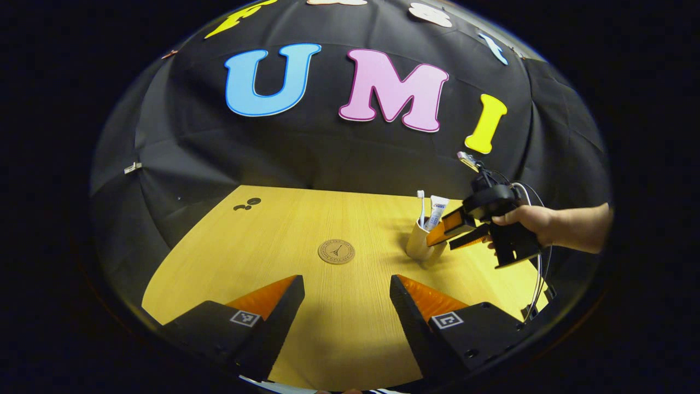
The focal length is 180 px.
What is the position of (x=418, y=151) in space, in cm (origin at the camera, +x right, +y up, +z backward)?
(25.1, 20.5, -57.8)

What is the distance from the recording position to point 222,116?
41.9 centimetres

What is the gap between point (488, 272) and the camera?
0.350 metres

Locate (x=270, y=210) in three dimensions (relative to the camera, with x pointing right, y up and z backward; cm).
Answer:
(-25.3, -3.4, -52.3)

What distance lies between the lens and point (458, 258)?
42.3 cm

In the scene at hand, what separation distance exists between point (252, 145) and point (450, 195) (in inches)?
33.30

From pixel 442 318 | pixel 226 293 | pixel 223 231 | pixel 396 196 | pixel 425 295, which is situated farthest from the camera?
pixel 396 196

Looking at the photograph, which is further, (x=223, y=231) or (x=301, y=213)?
(x=301, y=213)

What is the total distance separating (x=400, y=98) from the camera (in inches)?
17.83

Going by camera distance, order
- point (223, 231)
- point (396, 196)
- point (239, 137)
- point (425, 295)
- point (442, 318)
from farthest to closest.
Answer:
1. point (396, 196)
2. point (239, 137)
3. point (223, 231)
4. point (425, 295)
5. point (442, 318)

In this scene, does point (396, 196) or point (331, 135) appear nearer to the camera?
point (331, 135)

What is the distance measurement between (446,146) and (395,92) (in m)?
0.295

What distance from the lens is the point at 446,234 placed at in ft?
0.963

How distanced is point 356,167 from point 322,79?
0.372 meters

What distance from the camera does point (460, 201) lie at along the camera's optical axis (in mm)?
718

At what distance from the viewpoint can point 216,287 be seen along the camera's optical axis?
241 mm

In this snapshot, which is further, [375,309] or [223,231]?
[223,231]

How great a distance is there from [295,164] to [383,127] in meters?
0.344

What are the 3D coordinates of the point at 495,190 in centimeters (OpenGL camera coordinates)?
(21.6, 1.9, -19.3)

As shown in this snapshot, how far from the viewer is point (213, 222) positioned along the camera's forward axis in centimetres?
41.5

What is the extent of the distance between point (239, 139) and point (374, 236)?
58.4cm

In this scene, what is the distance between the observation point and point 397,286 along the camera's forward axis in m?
0.124

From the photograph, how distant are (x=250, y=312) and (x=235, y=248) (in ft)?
1.199
